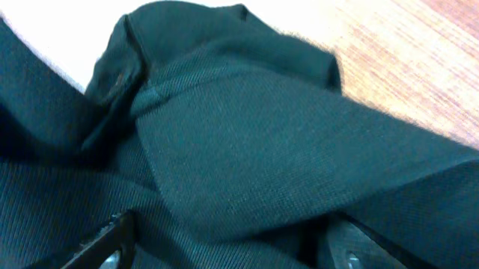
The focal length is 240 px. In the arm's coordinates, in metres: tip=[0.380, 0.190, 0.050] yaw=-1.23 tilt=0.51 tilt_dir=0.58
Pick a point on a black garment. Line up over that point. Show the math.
Black garment: at (213, 138)
Going straight down, the gripper lands at: (236, 222)
Gap right in the image ≈ -0.008 m
Gap up in the image ≈ 0.032 m
Image right, in the arm's axes = (cos(yaw), sin(yaw)) = (cos(-1.23), sin(-1.23)) = (0.334, -0.942)
Image up, in the arm's axes = (-sin(yaw), cos(yaw)) = (0.942, 0.334)
Move = gap right × image right + gap up × image up = -0.008 × (0.334, -0.942) + 0.032 × (0.942, 0.334) = (0.027, 0.018) m
Goal = tip + move = (0.380, 0.190) + (0.027, 0.018) = (0.407, 0.208) m
Distance to move = √(0.027² + 0.018²) = 0.032 m
Lined up to begin with (within 0.02 m)? 0.032 ≥ 0.02, so no
